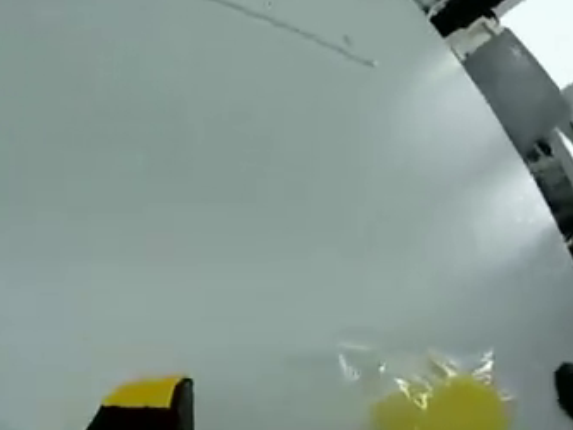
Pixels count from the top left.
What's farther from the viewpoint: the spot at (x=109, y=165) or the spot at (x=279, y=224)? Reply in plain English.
That would be the spot at (x=279, y=224).

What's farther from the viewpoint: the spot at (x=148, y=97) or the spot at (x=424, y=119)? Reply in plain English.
That would be the spot at (x=424, y=119).

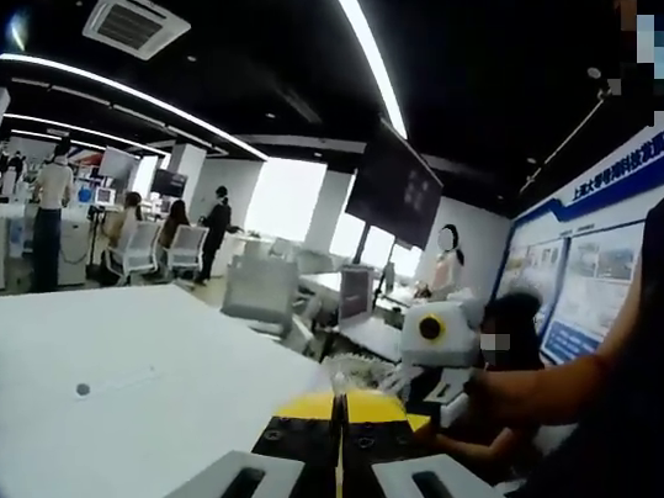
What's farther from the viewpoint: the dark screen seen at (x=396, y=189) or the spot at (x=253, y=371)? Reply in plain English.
That would be the dark screen seen at (x=396, y=189).

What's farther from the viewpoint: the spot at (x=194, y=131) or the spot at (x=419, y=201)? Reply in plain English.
That would be the spot at (x=194, y=131).

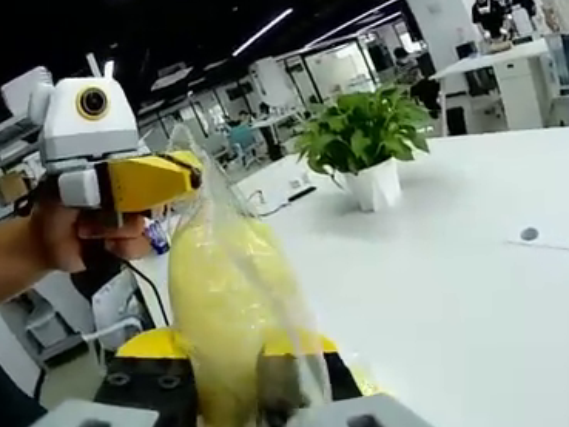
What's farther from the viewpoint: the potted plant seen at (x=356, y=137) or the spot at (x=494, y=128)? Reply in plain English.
That would be the spot at (x=494, y=128).

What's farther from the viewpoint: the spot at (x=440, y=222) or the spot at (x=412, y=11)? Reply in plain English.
That would be the spot at (x=412, y=11).

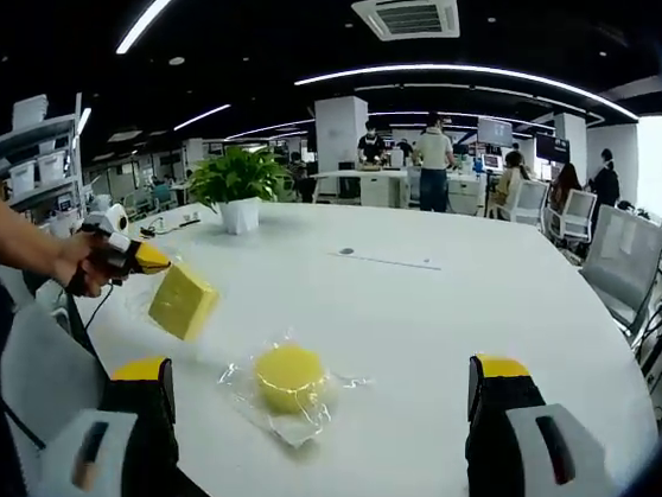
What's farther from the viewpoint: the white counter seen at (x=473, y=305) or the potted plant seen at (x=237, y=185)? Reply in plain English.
That would be the potted plant.

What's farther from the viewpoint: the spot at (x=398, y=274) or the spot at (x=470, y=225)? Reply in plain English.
That would be the spot at (x=470, y=225).

